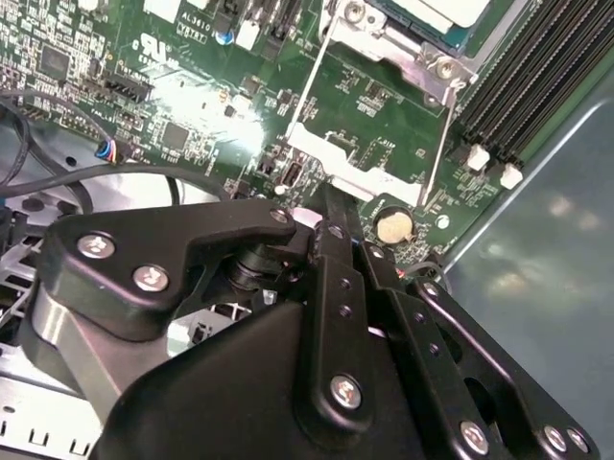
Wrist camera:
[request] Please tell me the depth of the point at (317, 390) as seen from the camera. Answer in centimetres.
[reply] Approx. 6 cm.
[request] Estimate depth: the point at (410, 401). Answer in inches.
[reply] Approx. 3 in.
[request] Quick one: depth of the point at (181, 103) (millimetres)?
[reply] Approx. 179 mm.
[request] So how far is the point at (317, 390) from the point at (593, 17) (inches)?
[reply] Approx. 8 in.
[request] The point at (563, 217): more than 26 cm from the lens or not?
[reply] No.
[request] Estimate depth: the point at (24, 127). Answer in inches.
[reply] Approx. 7 in.
